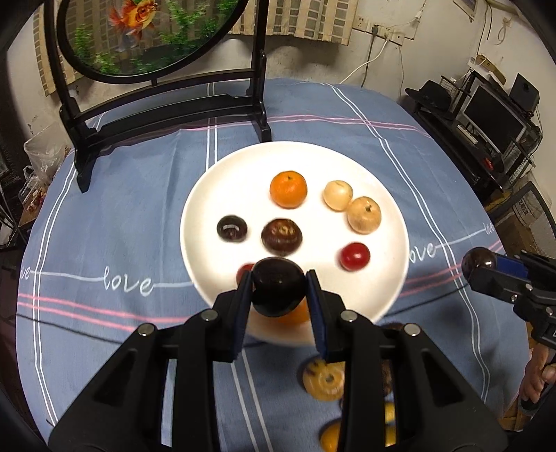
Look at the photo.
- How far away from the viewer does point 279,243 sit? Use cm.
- 21.1 centimeters
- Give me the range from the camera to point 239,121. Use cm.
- 37.1 centimeters
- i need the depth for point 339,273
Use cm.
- 22.0 centimeters
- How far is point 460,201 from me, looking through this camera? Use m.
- 0.300 meters
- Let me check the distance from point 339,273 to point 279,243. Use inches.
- 2.9 inches
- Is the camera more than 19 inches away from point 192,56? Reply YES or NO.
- NO
